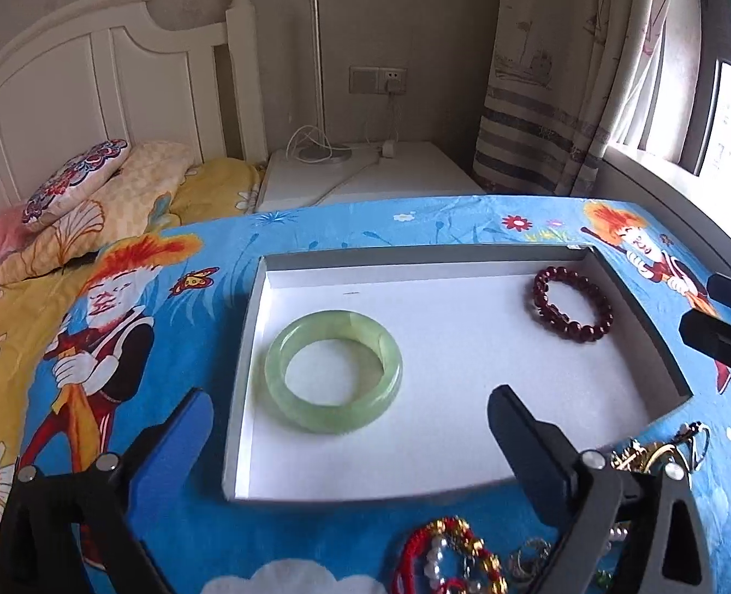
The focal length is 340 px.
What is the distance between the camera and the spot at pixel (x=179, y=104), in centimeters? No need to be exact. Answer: ~75 cm
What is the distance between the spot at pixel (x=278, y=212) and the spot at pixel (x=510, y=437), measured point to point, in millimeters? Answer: ~319 mm
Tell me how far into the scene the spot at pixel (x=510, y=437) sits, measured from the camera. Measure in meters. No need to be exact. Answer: ~0.09 m
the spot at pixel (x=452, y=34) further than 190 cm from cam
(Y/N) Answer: N
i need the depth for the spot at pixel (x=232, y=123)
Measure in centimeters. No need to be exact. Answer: ~84 cm
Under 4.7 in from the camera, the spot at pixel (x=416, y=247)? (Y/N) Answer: N
